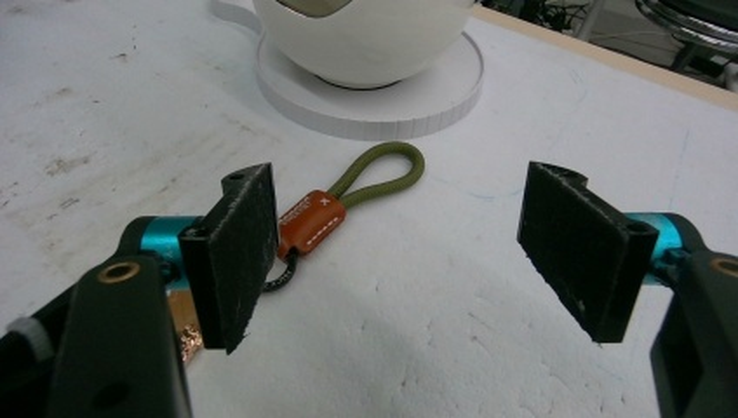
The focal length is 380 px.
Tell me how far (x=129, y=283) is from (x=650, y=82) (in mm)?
368

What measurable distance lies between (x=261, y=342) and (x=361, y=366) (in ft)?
0.14

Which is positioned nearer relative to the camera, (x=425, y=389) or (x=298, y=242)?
(x=425, y=389)

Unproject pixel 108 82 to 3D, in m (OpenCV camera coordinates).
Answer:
(-0.180, -0.087, 0.261)

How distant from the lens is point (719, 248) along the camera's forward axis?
0.647 ft

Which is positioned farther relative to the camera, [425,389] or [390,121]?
[390,121]

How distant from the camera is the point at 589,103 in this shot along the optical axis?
0.897ft

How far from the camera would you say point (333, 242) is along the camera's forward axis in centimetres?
18.7

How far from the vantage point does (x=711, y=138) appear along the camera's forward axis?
25.5cm

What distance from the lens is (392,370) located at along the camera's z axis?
0.15 metres

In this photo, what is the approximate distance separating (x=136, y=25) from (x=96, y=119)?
12.6 cm

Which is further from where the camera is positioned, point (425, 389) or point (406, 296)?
point (406, 296)

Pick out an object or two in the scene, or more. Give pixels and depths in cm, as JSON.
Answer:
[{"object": "keychain", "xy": [310, 216], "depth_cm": 18.1}]

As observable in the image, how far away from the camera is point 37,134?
0.23 m

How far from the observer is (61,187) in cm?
20.1

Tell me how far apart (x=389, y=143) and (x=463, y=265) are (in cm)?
8.5

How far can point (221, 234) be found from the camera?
0.08m

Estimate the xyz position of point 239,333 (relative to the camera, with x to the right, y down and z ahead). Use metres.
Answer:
(-0.029, 0.028, 0.085)
